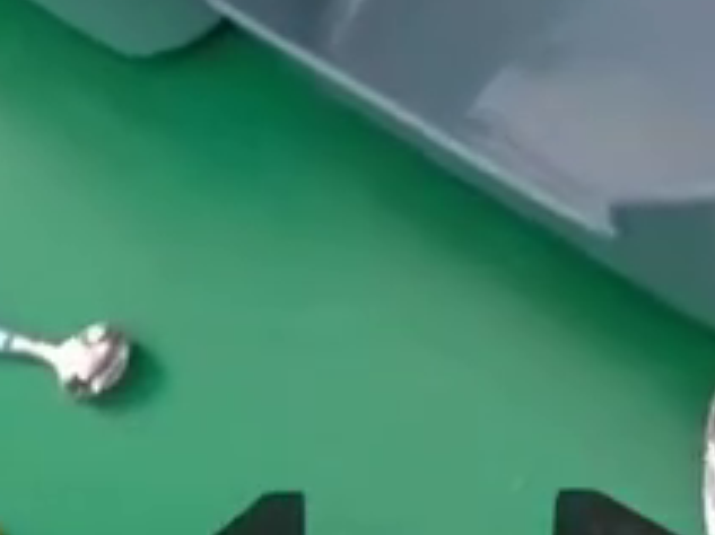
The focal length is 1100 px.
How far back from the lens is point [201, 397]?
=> approximately 37.6 centimeters
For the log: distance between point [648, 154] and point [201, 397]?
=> approximately 16.6 centimeters
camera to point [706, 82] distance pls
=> approximately 33.6 centimeters
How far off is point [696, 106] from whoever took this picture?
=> approximately 33.4 centimeters
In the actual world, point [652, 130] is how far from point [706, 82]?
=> approximately 2.1 centimeters
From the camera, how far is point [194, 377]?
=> approximately 38.1 centimeters
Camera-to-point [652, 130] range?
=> approximately 33.7 centimeters
